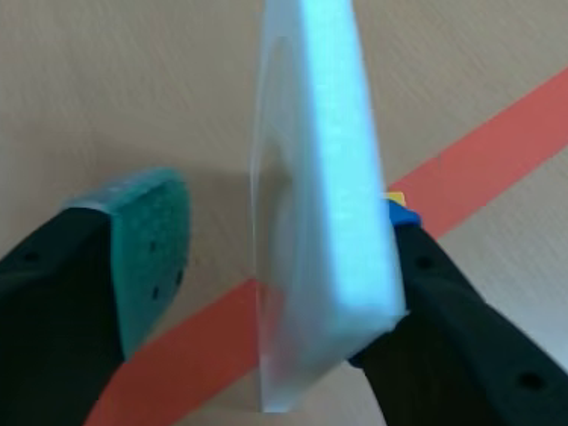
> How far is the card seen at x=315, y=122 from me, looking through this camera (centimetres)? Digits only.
7.2
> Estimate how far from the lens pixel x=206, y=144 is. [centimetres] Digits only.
17.8
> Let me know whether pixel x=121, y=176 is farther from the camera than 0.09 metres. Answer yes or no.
yes
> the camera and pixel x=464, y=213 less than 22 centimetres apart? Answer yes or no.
yes
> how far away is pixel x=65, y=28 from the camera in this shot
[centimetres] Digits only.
19.0
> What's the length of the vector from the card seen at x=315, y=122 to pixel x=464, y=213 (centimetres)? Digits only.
11.3
